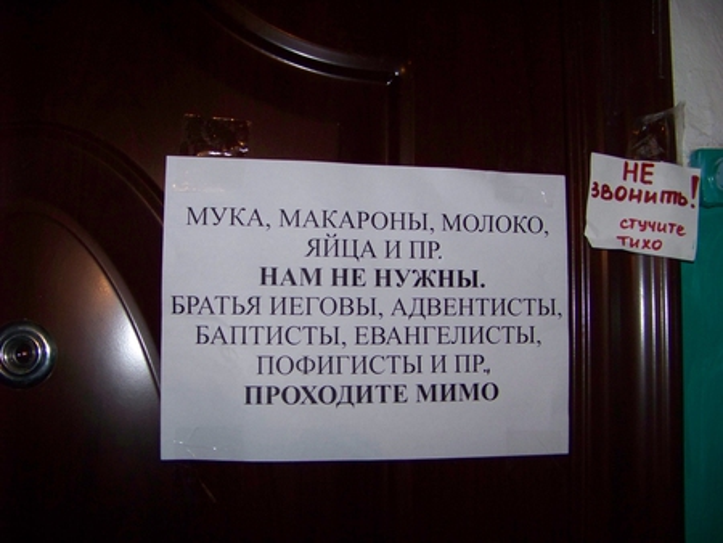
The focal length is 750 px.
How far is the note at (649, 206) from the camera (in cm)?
57.8
